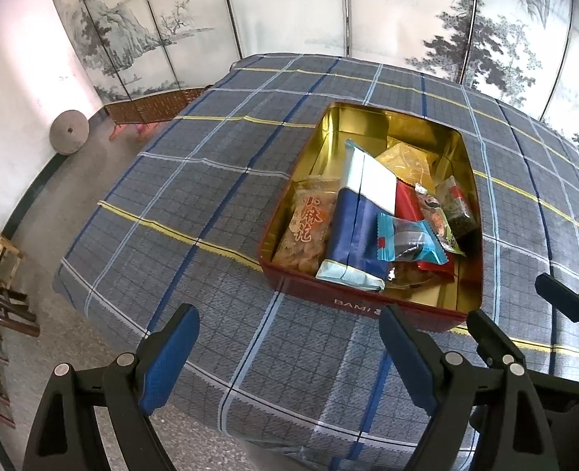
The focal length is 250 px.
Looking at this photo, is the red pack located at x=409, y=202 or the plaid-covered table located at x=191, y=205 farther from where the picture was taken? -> I'd go with the plaid-covered table.
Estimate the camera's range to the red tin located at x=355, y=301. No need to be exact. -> Looks like 17 centimetres.
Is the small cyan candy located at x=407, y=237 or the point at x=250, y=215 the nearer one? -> The small cyan candy located at x=407, y=237 is the nearer one.
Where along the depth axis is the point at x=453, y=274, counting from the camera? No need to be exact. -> The point at x=453, y=274 sits about 20 centimetres away.
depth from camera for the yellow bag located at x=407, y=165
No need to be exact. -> The depth is 24 centimetres.
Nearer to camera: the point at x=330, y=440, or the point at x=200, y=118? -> The point at x=330, y=440.
